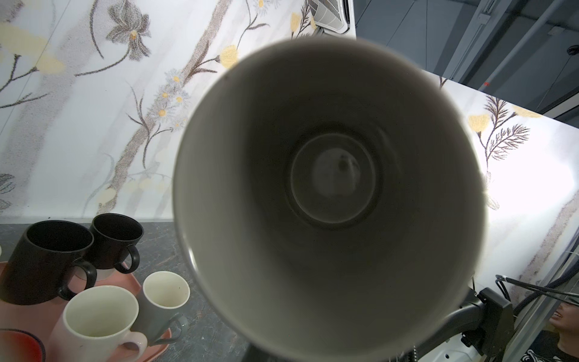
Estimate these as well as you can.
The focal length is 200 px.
the spot at (72,240) z distance from camera (centimetres)	36.8
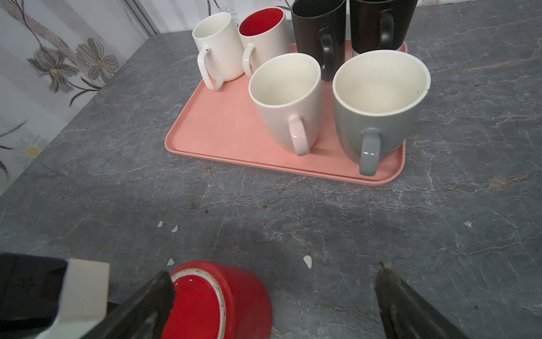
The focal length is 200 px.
the spot at (221,74) z distance from camera (centimetres)	40.2
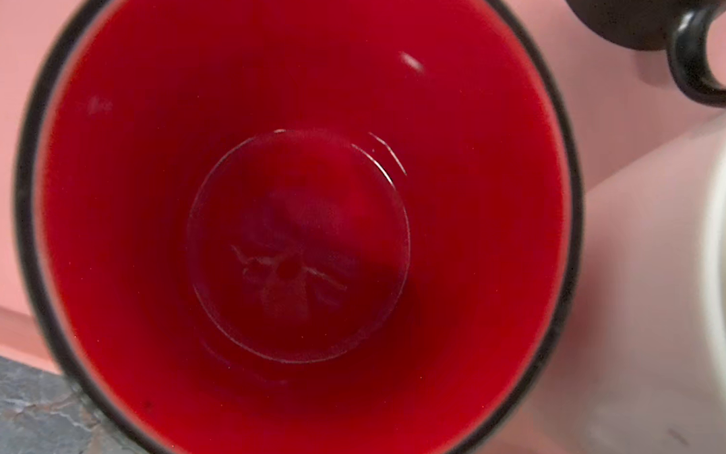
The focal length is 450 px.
the spot at (159,3) z distance from camera (centimetres)	7.4
